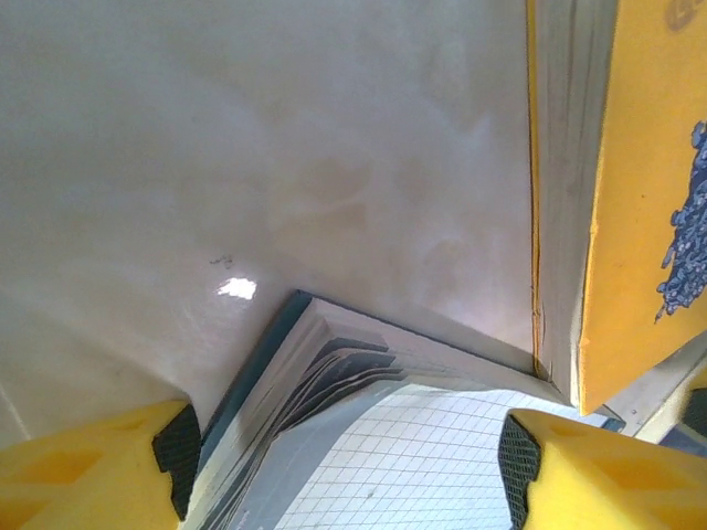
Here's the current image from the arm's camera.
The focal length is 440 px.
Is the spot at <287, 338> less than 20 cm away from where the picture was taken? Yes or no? Yes
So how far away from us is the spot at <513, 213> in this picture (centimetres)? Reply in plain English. In this image, the depth of the spot at <513, 213> is roughly 10.3 cm.
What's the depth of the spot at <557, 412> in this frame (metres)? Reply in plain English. Seen from the camera, the spot at <557, 412> lies at a depth of 0.135 m.
